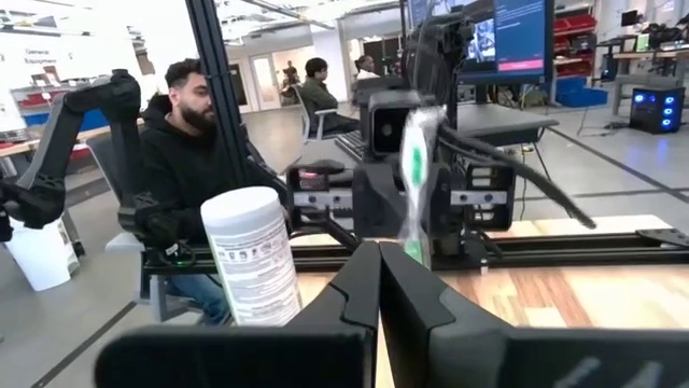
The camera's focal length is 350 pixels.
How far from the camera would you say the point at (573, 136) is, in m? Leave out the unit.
4.12
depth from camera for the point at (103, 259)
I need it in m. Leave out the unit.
2.79
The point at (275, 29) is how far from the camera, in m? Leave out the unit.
4.51
